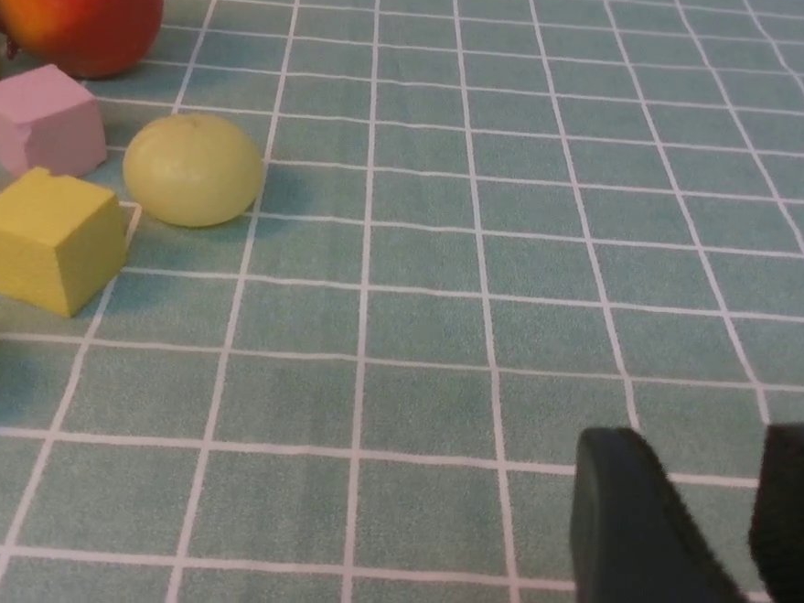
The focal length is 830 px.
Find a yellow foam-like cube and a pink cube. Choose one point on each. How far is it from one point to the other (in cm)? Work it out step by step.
Yellow foam-like cube: pixel (50, 226), depth ≈ 28.4 cm
Pink cube: pixel (38, 107), depth ≈ 33.7 cm
Difference across the image ≈ 5.8 cm
Depth difference = 33.7 - 28.4 = 5.3 cm
Total distance = √(difference across the image² + depth difference²) = √(5.8² + 5.3²) = 7.9 cm
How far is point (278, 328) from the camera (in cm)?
30.6
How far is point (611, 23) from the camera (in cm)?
51.1
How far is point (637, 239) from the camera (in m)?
0.36
